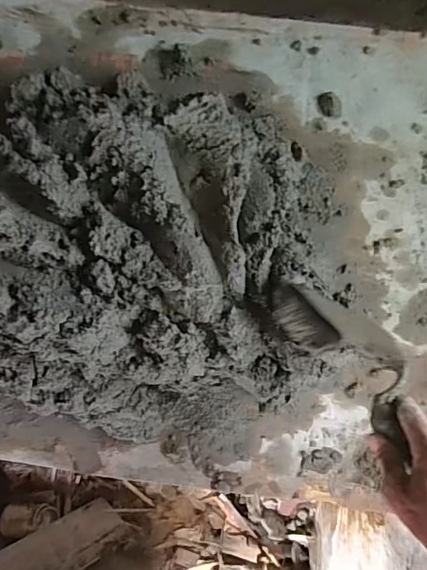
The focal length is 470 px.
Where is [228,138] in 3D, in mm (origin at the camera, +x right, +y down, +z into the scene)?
(16, -164, 549)

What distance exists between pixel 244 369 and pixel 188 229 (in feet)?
0.564

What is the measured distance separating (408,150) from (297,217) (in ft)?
0.542

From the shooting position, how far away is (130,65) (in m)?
0.647

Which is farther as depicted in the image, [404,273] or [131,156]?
[404,273]

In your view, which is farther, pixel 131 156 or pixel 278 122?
pixel 278 122

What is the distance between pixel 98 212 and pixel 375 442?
0.385 meters

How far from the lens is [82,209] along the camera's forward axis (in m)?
0.561

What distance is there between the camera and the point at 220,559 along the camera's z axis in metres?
2.509

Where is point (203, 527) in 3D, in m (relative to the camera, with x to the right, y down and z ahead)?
(-0.058, 1.356, 2.548)

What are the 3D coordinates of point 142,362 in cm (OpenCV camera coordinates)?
(-8.1, 8.9, 53.3)

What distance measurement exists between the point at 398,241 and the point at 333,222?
3.35 inches

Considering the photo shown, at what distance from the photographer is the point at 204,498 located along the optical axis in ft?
8.319

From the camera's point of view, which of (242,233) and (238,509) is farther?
(238,509)

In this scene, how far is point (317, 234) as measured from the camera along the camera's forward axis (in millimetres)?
608

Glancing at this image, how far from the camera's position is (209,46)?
0.639 meters

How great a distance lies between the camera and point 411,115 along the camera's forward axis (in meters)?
0.629

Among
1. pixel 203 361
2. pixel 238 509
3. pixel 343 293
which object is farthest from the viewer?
pixel 238 509

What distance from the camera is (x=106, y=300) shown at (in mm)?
539

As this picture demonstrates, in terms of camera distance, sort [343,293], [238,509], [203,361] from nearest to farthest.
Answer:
[203,361], [343,293], [238,509]

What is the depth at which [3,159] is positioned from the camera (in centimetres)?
56.0

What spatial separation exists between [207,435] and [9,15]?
614mm

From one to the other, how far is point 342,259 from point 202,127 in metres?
0.235
